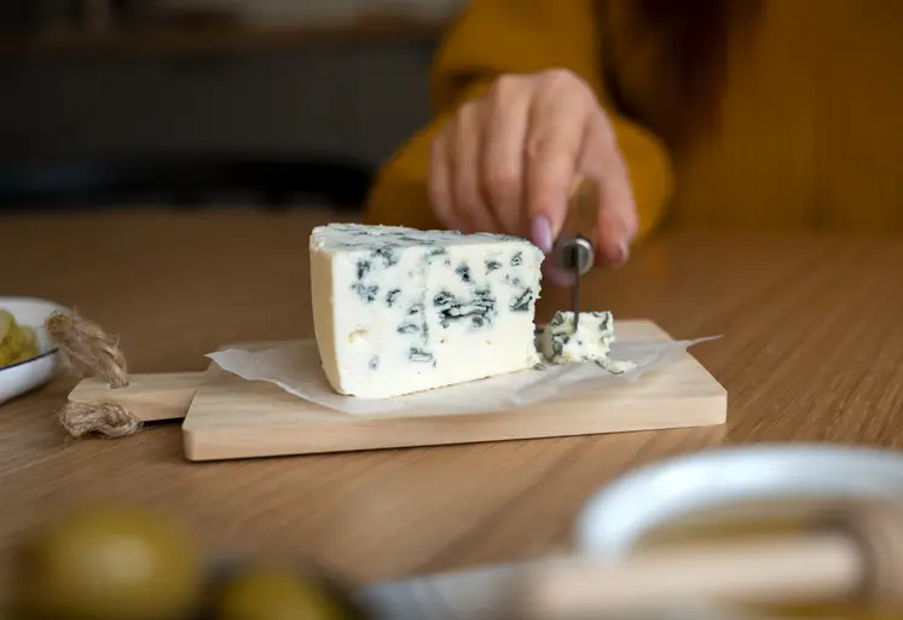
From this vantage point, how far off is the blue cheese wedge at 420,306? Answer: 0.623 m.
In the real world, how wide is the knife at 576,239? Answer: 0.016 m.
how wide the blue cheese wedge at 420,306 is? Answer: 0.095 m.
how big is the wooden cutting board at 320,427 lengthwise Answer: 0.264 m.
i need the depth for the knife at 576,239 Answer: 0.711 m.
